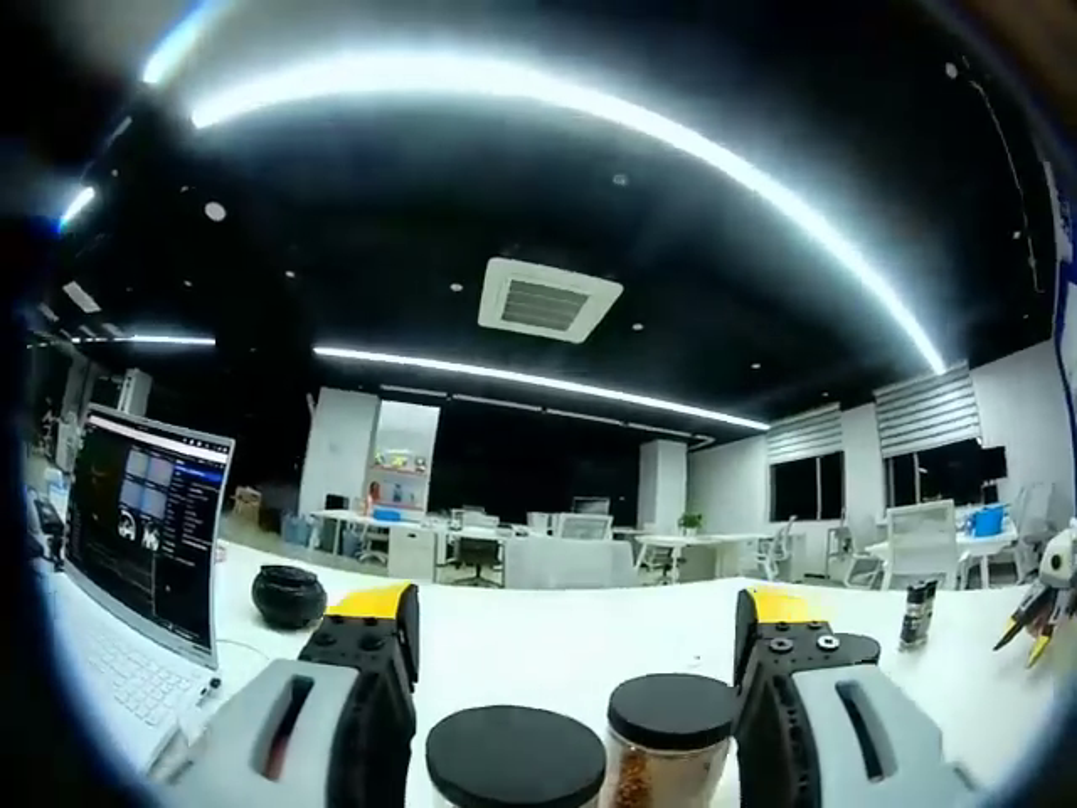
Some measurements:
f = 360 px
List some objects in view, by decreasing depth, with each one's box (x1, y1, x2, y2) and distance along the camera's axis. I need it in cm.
1. green potted plant: [678, 512, 703, 537], 429.3 cm
2. white window blind: [767, 404, 843, 465], 428.9 cm
3. white desk: [634, 534, 769, 582], 361.6 cm
4. white office chair: [754, 517, 796, 581], 309.0 cm
5. white office chair: [387, 527, 439, 582], 270.3 cm
6. ceiling air conditioner: [478, 258, 623, 343], 242.1 cm
7. white office chair: [554, 513, 613, 540], 225.6 cm
8. white office chair: [505, 537, 636, 589], 106.7 cm

